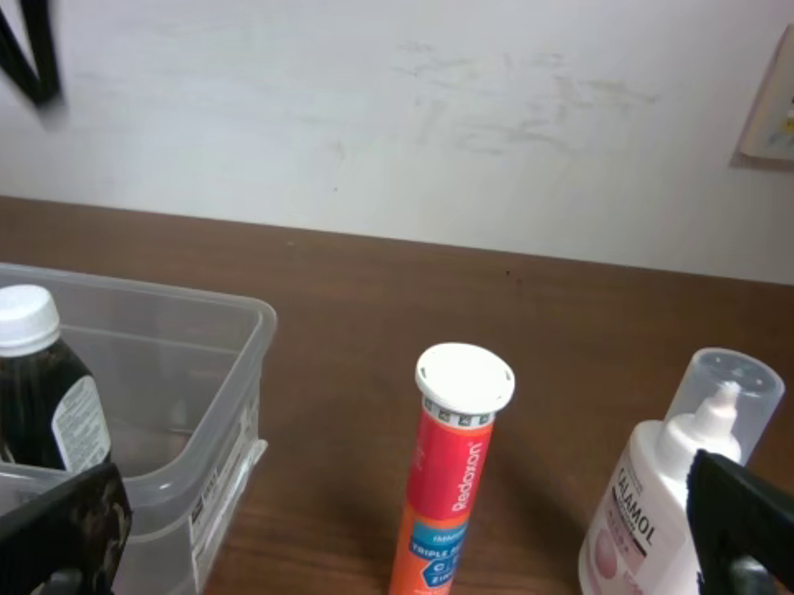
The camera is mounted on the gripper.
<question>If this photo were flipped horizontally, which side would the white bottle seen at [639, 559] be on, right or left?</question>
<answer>Left.</answer>
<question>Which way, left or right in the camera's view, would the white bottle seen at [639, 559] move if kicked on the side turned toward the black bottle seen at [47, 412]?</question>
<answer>Right.</answer>
